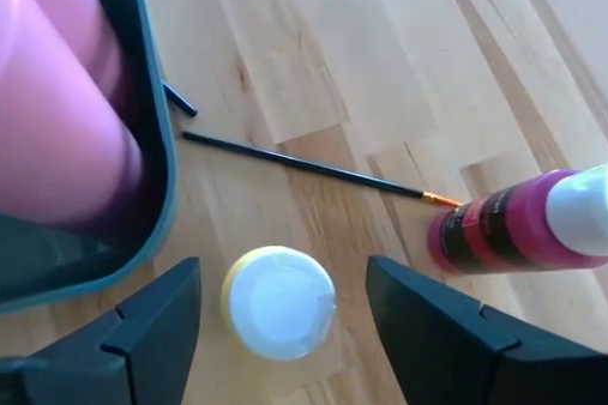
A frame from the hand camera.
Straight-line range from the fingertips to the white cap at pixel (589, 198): 3.4 in.
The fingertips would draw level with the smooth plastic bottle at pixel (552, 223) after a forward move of 0.6 in.
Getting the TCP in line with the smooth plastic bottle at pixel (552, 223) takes 3.3 in to the right and 0.3 in up.
